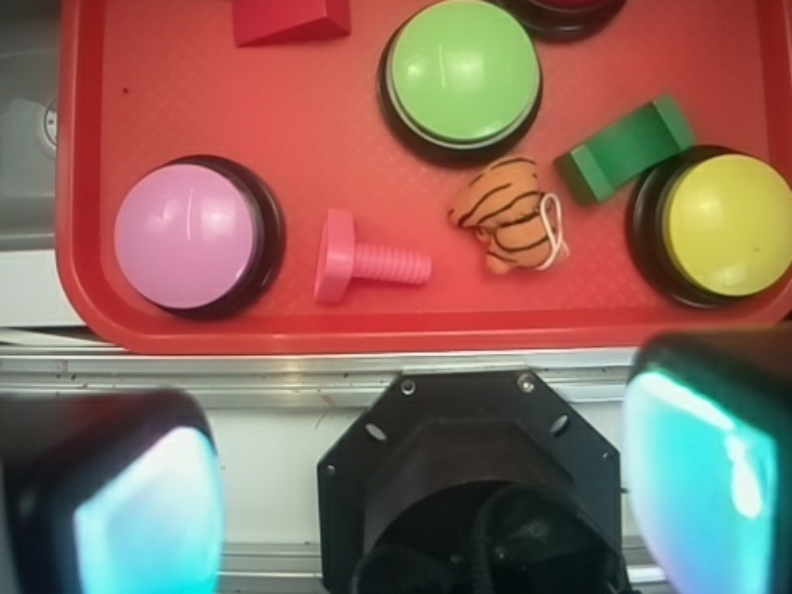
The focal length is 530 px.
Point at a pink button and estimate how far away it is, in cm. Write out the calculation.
Pixel: (190, 235)
Edge pixels: (121, 205), (253, 271)
Span in the image = sqrt((253 - 121)^2 + (271 - 205)^2) = 148 px
Physical span ≈ 7.0 cm
Distance from the camera = focal length * physical span / span in the image = 530 * 7.0 / 148 = 25.1 cm
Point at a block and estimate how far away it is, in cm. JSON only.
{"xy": [298, 10], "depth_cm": 26.8}
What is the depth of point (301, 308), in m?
0.280
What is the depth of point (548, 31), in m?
0.280
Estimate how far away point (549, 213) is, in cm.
26.1
